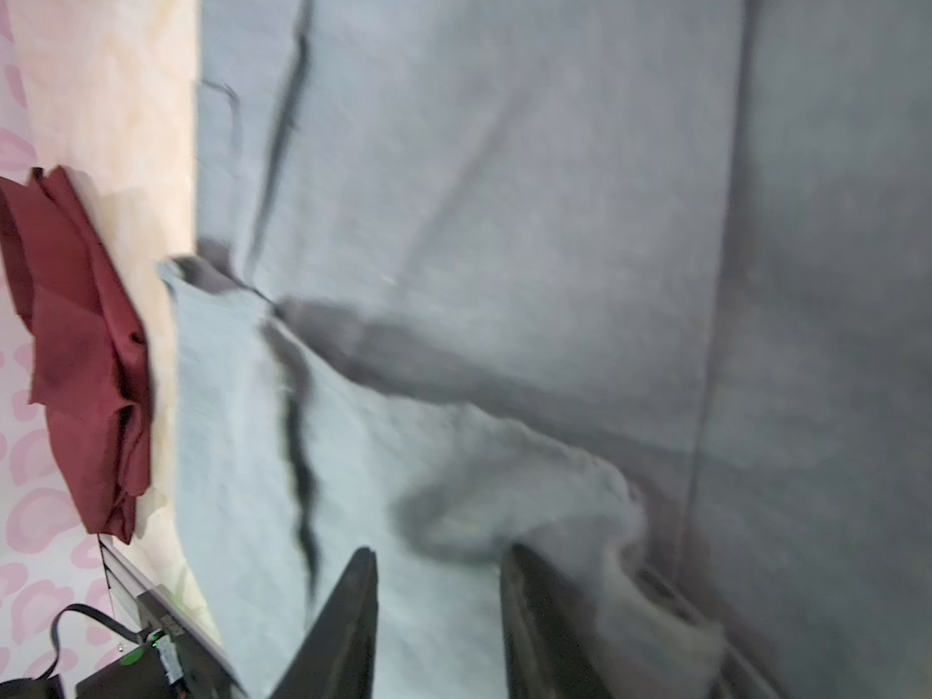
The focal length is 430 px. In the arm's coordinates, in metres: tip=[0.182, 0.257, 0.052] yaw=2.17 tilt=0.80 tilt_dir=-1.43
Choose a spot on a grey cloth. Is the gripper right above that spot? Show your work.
Grey cloth: at (441, 483)
Where the gripper would land: (465, 545)
Gap right in the image ~ -0.007 m
Gap up in the image ~ 0.012 m
Image right, in the arm's axes = (cos(yaw), sin(yaw)) = (cos(2.17), sin(2.17)) = (-0.564, 0.826)
Image up, in the arm's axes = (-sin(yaw), cos(yaw)) = (-0.826, -0.564)
Move = gap right * image right + gap up * image up = -0.007 * (-0.564, 0.826) + 0.012 * (-0.826, -0.564) = (-0.006, -0.013) m
Goal = tip + move = (0.182, 0.257) + (-0.006, -0.013) = (0.176, 0.244) m
Length of the move = sqrt((-0.006)**2 + (-0.013)**2) = 0.014 m
Lined up (within 0.02 m)? 0.014 < 0.02, so yes
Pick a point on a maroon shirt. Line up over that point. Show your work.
Maroon shirt: at (67, 292)
Where the gripper would land: (465, 545)
Gap right in the image ~ -0.357 m
Gap up in the image ~ 0.043 m
Image right, in the arm's axes = (cos(yaw), sin(yaw)) = (cos(2.17), sin(2.17)) = (-0.564, 0.826)
Image up, in the arm's axes = (-sin(yaw), cos(yaw)) = (-0.826, -0.564)
Move = gap right * image right + gap up * image up = -0.357 * (-0.564, 0.826) + 0.043 * (-0.826, -0.564) = (0.166, -0.319) m
Goal = tip + move = (0.182, 0.257) + (0.166, -0.319) = (0.348, -0.062) m
Length of the move = sqrt(0.166**2 + (-0.319)**2) = 0.360 m
Already lined up (within 0.02 m)? 0.360 >= 0.02, so no
